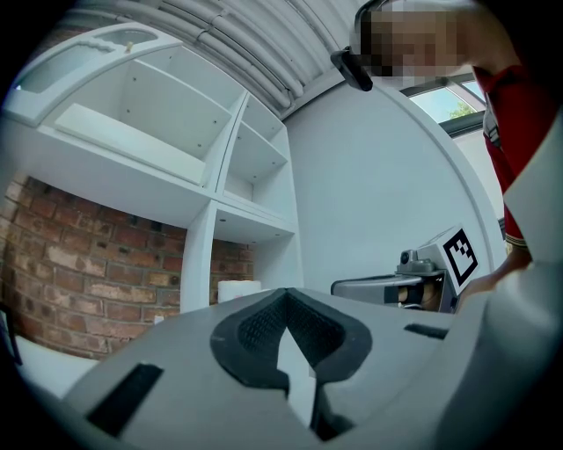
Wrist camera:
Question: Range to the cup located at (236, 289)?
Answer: around 9.8 inches

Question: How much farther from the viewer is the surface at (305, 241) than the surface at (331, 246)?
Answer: around 4.4 inches

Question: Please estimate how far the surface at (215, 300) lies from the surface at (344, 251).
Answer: around 24.8 inches

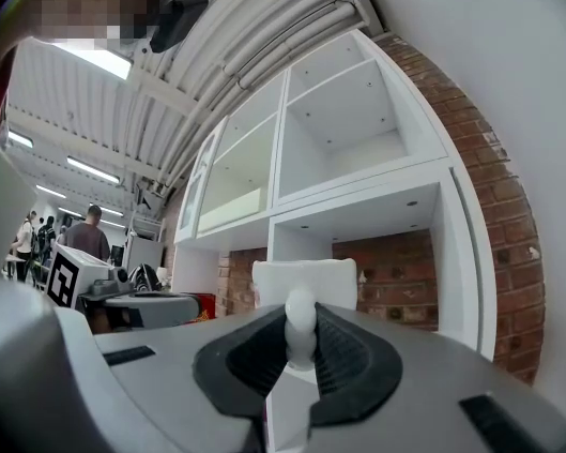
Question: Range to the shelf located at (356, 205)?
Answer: around 7.9 inches

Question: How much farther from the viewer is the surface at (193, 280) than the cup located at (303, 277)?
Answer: around 26.0 inches

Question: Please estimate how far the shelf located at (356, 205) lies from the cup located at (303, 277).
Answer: around 5.3 inches

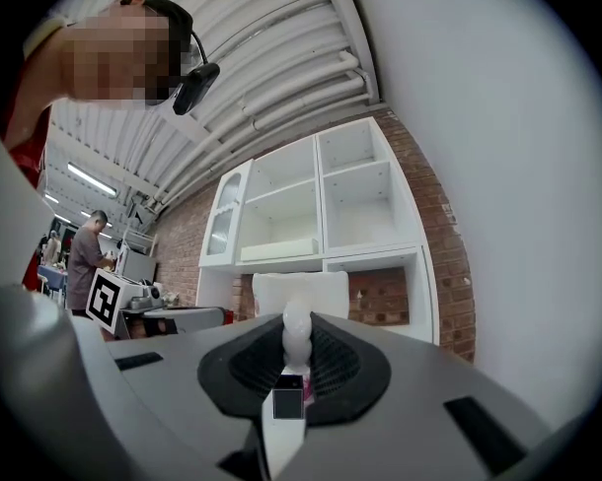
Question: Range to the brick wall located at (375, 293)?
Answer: around 24.4 inches

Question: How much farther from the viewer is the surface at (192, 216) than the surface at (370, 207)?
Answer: around 41.3 inches

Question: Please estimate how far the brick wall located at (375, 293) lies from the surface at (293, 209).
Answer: around 22.8 inches

